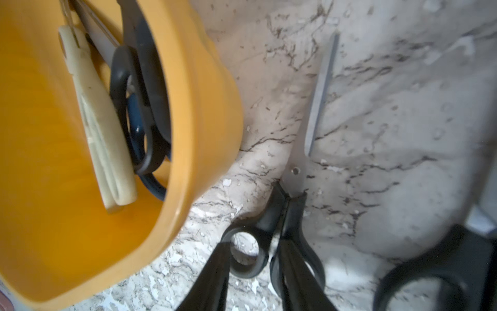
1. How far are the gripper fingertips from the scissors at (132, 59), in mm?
Looks like 116 millimetres.
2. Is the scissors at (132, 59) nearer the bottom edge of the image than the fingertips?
No.
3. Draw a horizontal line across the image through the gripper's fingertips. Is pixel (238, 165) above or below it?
In the image, pixel (238, 165) is above the gripper's fingertips.
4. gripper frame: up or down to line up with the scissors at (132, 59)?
The gripper should go up.
